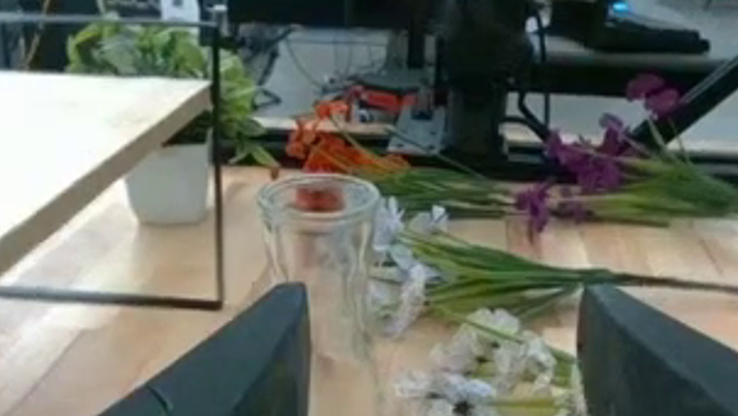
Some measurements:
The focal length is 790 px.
The surface at 235,395 and the surface at 421,162 are sixty-seven centimetres apart.
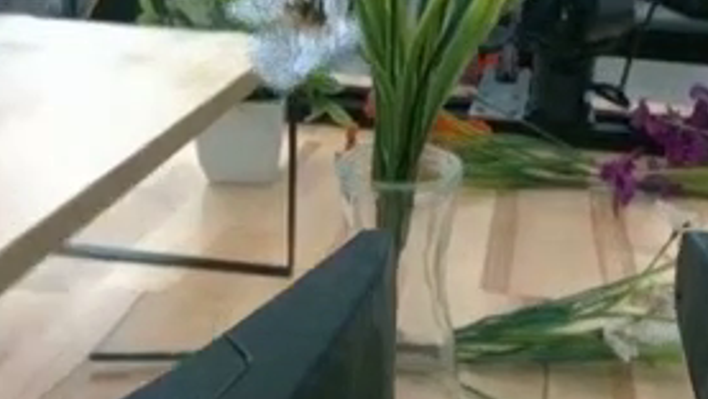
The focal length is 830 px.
The surface at 169,333 and the surface at 617,11 are forty-six centimetres apart.
